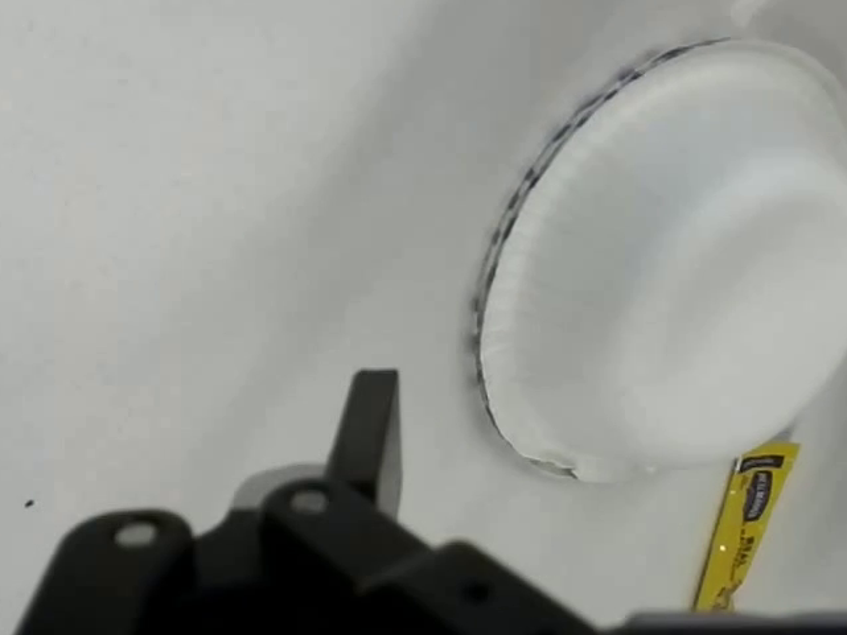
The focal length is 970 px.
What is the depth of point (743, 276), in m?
0.276
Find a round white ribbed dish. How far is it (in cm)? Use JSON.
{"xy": [673, 297], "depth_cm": 26.8}
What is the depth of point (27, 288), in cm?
20.3
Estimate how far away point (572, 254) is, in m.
0.270
